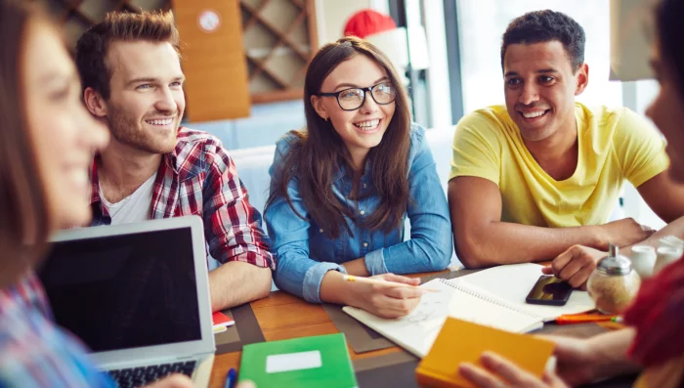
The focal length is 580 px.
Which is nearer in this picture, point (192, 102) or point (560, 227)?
point (560, 227)

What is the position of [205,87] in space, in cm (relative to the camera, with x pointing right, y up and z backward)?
(-85, 67, -361)

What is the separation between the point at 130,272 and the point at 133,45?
56cm

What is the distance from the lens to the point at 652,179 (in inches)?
46.2

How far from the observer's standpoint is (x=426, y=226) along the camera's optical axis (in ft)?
3.77

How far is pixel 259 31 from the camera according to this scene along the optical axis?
12.9ft

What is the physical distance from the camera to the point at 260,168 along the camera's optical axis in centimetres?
158

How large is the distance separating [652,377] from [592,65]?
1.44 metres

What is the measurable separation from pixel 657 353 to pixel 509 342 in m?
0.17

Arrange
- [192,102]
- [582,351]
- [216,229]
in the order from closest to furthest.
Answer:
[582,351] < [216,229] < [192,102]

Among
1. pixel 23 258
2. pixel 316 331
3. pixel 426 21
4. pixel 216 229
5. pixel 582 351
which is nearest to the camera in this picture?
pixel 23 258

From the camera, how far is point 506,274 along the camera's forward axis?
0.97m

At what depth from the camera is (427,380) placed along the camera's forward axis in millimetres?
623

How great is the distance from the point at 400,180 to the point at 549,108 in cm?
35

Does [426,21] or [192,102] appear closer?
[426,21]

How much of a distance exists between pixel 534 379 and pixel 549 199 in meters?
0.75

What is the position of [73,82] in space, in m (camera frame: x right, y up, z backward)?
(-0.23, 0.09, -0.49)

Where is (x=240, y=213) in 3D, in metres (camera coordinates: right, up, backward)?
(-0.20, -0.04, -1.12)

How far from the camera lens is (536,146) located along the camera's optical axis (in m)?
1.26

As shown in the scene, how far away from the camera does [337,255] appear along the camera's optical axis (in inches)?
48.0

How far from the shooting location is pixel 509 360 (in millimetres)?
598

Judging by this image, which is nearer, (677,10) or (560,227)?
(677,10)

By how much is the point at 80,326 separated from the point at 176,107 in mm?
536
